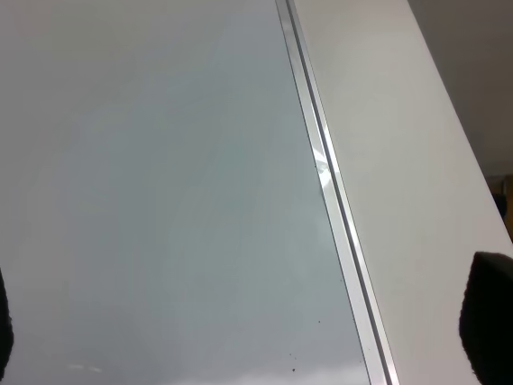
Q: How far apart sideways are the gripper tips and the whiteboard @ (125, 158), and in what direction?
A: 74 mm left
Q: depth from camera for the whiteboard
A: roughly 444 mm
